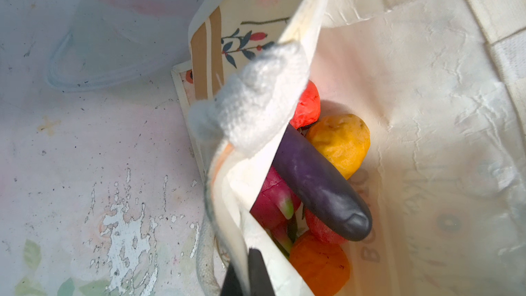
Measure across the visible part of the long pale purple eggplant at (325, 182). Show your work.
Real size ≈ 4.2 cm
Opposite edges: (304, 204), (338, 170)
Size in the image = √((338 - 304)² + (204 - 170)²) = 48 px
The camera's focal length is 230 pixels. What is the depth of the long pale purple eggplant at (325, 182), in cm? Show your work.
Distance = focal length · real size / size in the image = 230 · 4.2 / 48 = 20.1 cm
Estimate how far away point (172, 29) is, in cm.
33.6
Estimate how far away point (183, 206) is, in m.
0.313
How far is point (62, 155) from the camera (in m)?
0.281
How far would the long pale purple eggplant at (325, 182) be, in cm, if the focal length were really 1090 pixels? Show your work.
Distance = focal length · real size / size in the image = 1090 · 4.2 / 48 = 95.4 cm
